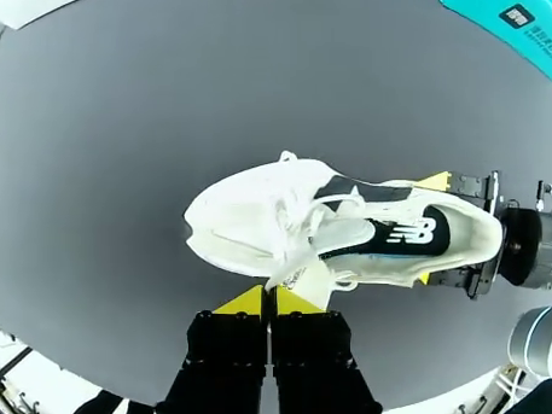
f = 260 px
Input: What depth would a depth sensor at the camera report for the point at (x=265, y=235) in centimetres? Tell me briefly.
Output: Around 20.2 cm.
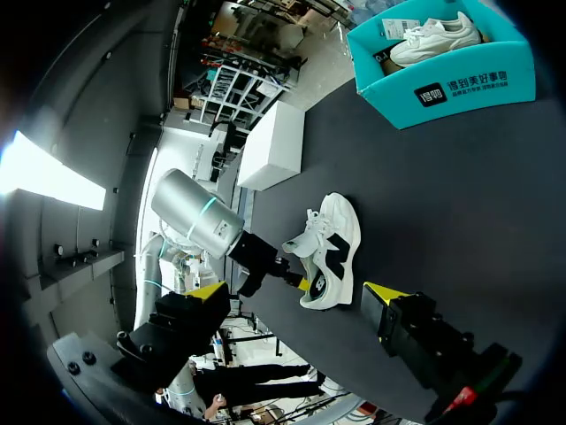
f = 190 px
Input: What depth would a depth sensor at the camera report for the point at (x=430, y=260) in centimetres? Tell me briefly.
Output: Around 27.6 cm.
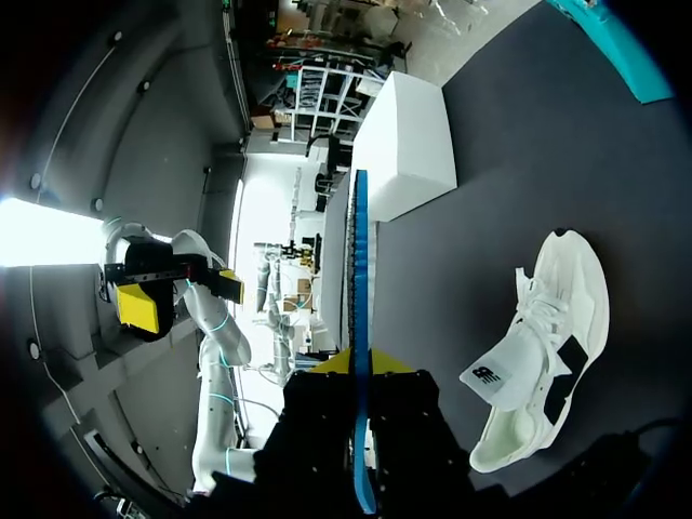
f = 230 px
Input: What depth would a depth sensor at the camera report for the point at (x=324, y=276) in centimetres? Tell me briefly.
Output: Around 226.2 cm.
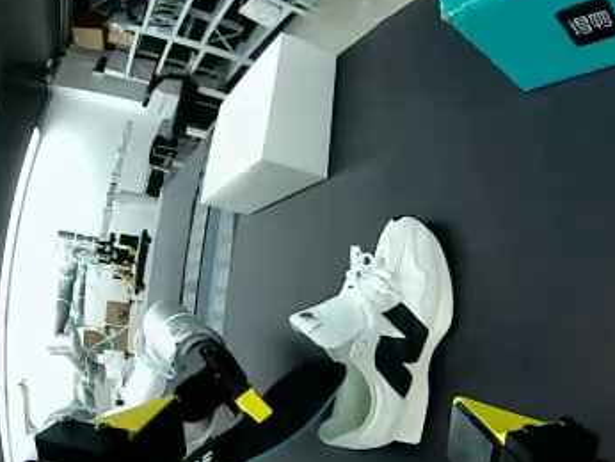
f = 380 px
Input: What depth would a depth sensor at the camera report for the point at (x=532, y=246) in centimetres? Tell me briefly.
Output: Around 33.9 cm.
